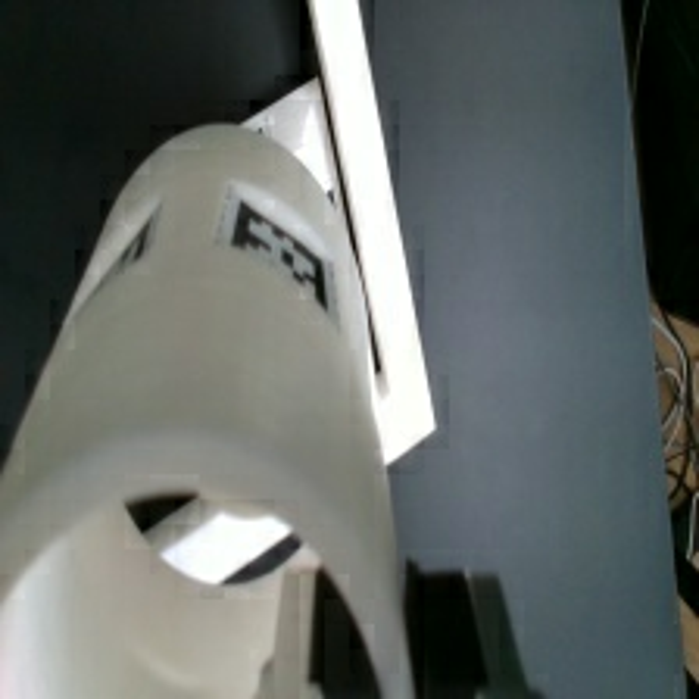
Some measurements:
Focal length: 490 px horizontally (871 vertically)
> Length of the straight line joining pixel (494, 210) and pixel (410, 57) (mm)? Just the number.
69
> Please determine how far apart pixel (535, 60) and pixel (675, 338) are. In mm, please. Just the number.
981
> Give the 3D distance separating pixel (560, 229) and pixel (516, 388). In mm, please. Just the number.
58
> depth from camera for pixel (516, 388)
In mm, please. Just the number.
297
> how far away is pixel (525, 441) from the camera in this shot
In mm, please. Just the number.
302
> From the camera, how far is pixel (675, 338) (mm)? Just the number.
1058
